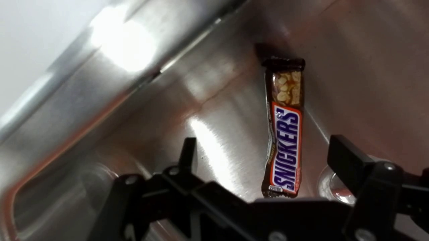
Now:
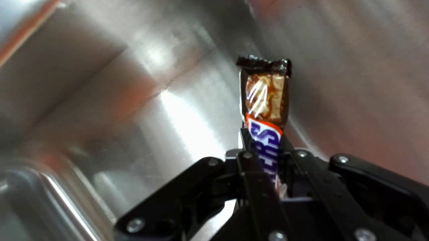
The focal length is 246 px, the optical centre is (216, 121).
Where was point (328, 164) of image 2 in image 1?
on the gripper
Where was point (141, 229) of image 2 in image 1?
on the gripper
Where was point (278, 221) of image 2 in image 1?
on the gripper
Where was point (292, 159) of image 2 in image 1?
on the gripper
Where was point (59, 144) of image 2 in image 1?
[126, 149]
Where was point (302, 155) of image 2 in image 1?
on the gripper
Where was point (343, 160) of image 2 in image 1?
on the gripper
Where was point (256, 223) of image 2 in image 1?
on the gripper
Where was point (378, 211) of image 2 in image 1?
on the gripper
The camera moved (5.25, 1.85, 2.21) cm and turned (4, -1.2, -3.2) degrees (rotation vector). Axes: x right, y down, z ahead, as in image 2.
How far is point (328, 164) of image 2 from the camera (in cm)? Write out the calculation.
Same point in image 1: it moves with the camera, so can't triangulate
Depth ≈ 12.4 cm
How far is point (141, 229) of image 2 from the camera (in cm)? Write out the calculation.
Same point in image 1: it moves with the camera, so can't triangulate
Depth ≈ 8.3 cm
